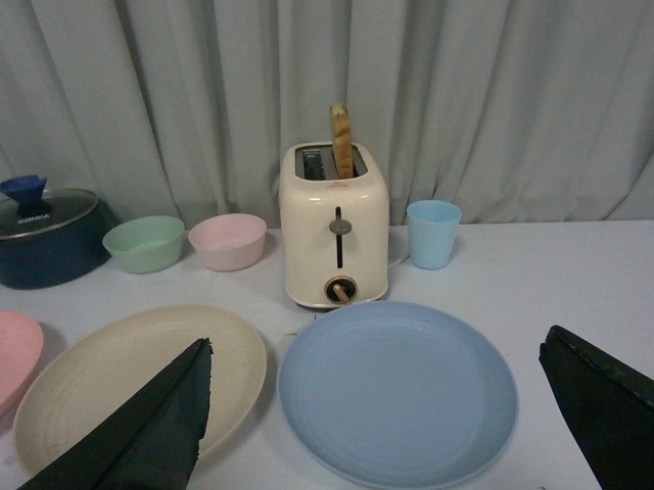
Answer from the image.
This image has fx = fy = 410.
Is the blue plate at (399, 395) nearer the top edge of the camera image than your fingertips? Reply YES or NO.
NO
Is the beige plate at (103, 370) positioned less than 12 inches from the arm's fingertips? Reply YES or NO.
NO
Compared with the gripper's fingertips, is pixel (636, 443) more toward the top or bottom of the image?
bottom
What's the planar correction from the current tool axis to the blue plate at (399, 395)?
2.4 inches right; 10.0 inches down
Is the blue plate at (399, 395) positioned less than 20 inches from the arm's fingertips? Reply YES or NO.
YES
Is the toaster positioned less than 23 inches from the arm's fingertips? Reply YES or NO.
YES
